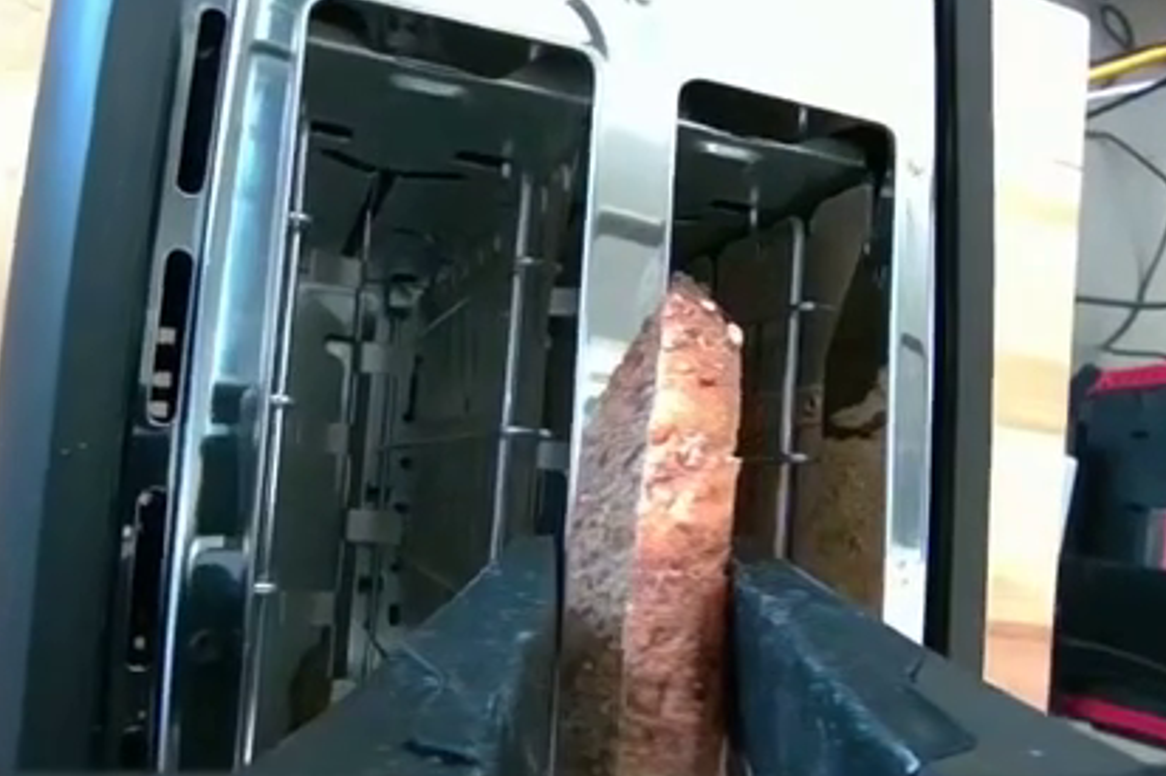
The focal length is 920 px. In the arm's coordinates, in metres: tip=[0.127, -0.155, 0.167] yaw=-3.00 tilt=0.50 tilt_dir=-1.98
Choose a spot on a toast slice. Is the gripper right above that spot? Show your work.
Toast slice: pixel (653, 577)
Going straight down, the gripper lands at: (658, 590)
Gap right in the picture ≈ -0.004 m
Gap up in the picture ≈ 0.003 m
Picture right, in the arm's axes = (cos(yaw), sin(yaw)) = (cos(-3.00), sin(-3.00)) = (-0.990, -0.141)
Picture up, in the arm's axes = (-sin(yaw), cos(yaw)) = (0.141, -0.990)
Move = gap right * picture right + gap up * picture up = -0.004 * (-0.990, -0.141) + 0.003 * (0.141, -0.990) = (0.004, -0.002) m
New position = tip + move = (0.127, -0.155) + (0.004, -0.002) = (0.131, -0.157) m
Length of the move = sqrt(0.004^2 + (-0.002)^2) = 0.004 m
Lined up (within 0.02 m)? 0.004 < 0.02, so yes
